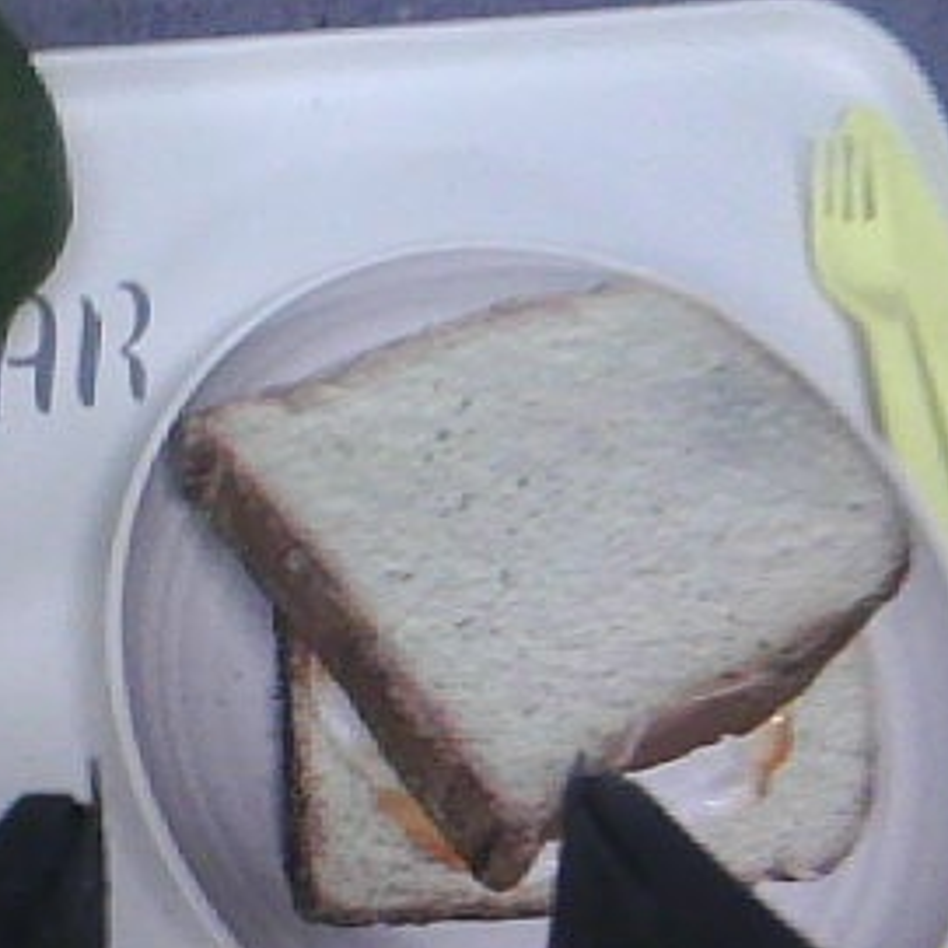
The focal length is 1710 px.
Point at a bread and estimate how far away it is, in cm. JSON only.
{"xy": [568, 529], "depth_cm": 34.3}
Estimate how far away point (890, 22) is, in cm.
50.3
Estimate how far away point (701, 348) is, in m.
0.39
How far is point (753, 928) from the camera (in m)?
0.09
